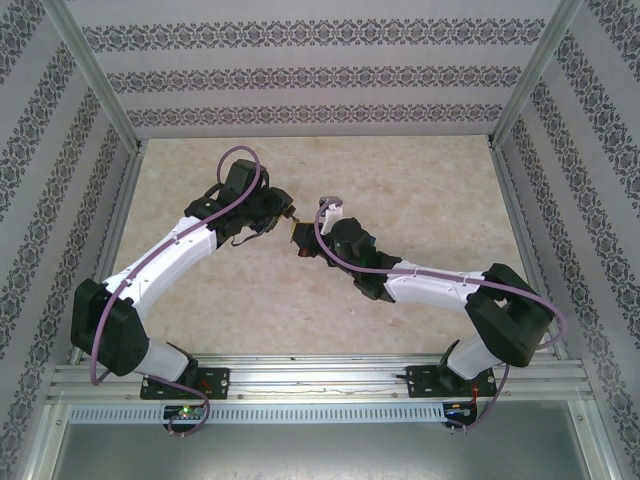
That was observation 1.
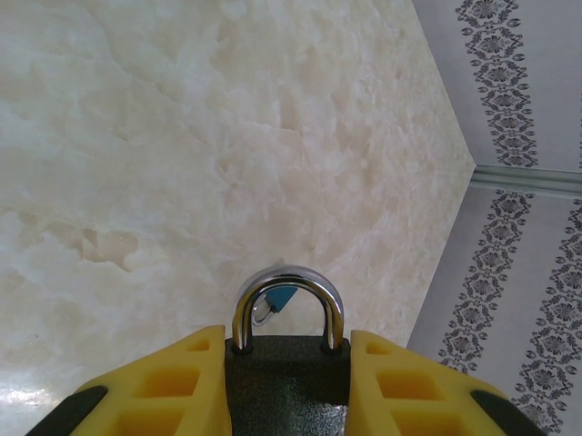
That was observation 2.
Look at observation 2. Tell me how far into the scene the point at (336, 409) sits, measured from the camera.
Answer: That's 8.9 cm.
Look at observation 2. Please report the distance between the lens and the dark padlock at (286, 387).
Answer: I'd say 8.6 cm.
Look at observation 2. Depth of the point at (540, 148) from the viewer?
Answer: I'd estimate 64.4 cm.
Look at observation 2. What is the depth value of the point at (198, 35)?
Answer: The point at (198, 35) sits about 26.4 cm away.
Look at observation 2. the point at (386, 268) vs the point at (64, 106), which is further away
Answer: I think the point at (386, 268).
